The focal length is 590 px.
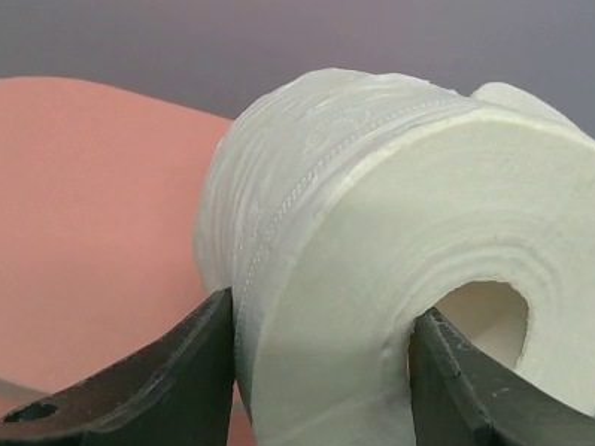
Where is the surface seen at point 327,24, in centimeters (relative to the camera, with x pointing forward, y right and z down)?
(39.0, 2.0, -13.1)

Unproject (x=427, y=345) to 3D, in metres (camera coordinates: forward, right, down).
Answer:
(0.110, 0.025, 0.024)

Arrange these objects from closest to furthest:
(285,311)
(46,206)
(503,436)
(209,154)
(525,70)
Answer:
1. (503,436)
2. (285,311)
3. (46,206)
4. (209,154)
5. (525,70)

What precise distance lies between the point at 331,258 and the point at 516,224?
0.044 meters

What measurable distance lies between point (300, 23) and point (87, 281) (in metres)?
0.223

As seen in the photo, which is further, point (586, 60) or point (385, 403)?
point (586, 60)

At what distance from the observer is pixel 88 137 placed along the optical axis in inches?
11.80

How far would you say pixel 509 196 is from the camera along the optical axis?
123 millimetres

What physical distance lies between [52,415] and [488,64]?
43.8 centimetres

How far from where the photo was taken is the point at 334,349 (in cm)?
12.5

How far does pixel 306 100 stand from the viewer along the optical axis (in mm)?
157

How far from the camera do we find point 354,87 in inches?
5.89

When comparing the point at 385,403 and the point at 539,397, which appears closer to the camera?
the point at 539,397

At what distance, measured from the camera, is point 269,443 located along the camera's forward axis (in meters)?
0.129

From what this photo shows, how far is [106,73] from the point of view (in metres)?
0.384

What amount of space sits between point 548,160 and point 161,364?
0.290 ft

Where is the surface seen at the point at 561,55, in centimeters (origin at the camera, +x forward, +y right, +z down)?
(45.4, 21.2, -13.5)

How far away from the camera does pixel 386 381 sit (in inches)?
5.17

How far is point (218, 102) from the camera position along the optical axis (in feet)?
1.391

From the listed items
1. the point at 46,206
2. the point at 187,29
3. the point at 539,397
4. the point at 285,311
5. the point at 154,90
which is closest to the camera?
the point at 539,397

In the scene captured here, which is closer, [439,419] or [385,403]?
[439,419]

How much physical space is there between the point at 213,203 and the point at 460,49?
1.047 ft

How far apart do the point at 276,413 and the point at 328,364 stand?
0.62 inches
